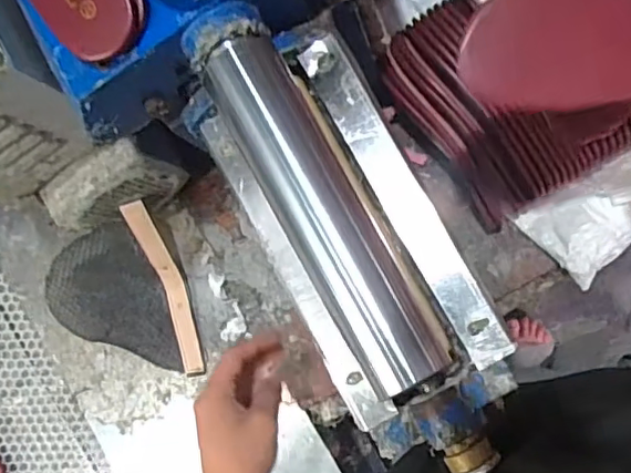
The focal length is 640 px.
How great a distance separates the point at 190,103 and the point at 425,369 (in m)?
0.275

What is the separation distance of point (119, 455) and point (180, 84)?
51.4 cm

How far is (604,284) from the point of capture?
139.9 centimetres

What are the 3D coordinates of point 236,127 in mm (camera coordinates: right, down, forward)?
(-50, -68, 435)

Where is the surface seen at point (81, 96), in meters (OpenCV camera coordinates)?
(-0.154, -0.089, 0.452)

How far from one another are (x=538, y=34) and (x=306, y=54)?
6.60 inches

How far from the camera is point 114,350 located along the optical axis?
2.596 feet

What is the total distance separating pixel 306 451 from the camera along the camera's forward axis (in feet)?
2.400

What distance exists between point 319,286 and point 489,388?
5.78 inches

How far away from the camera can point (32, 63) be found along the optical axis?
51.0 centimetres

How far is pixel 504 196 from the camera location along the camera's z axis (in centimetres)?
67.1

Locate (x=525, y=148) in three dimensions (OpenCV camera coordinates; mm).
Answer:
(214, -85, 650)

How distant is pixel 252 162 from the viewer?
432 mm

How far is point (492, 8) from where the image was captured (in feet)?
1.417

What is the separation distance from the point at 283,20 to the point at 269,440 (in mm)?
314

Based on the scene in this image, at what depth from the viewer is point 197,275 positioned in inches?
30.95

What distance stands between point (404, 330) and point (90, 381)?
535 millimetres

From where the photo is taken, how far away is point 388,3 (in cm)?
74.9
